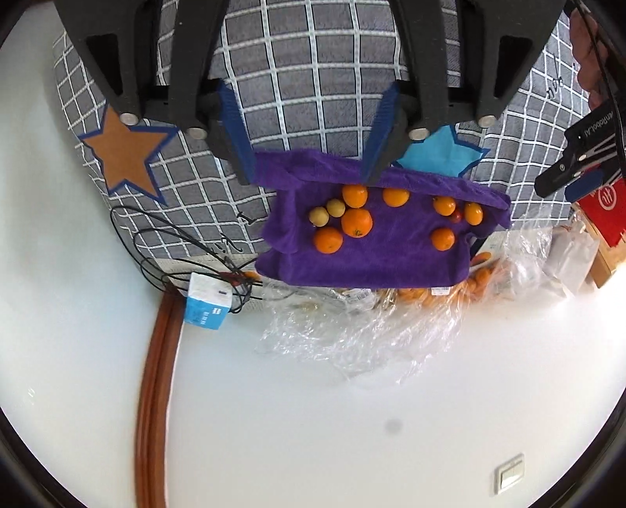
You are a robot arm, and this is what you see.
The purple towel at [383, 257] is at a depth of three hundred ninety-nine millimetres.
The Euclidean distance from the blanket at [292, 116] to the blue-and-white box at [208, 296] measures three hundred forty-five millimetres.
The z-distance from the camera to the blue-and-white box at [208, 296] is four hundred nineteen millimetres.
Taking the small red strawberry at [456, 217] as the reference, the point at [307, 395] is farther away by one hundred thirteen millimetres.
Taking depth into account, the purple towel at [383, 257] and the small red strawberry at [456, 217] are one hundred forty-three millimetres apart.
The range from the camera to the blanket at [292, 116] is two hundred thirty-seven millimetres.
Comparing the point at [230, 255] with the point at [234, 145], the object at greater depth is the point at [230, 255].
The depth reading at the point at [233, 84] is two hundred four millimetres.
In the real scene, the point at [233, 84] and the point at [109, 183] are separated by two hundred fifty-eight millimetres, point to point.
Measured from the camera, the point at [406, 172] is two hundred seventy-eight millimetres away.
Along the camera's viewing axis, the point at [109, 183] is two hundred seventy-seven millimetres out.
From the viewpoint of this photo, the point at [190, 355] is four hundred ninety-nine millimetres away.
